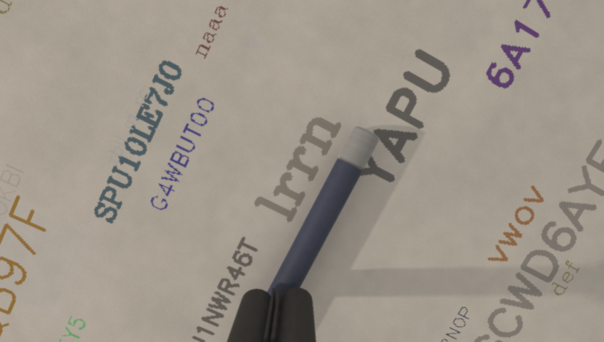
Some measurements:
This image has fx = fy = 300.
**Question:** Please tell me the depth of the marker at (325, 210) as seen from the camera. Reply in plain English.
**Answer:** 116mm or so.

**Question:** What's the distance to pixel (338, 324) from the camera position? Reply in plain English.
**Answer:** Its depth is about 134mm.

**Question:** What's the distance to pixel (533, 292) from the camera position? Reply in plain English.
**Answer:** It's about 137mm away.

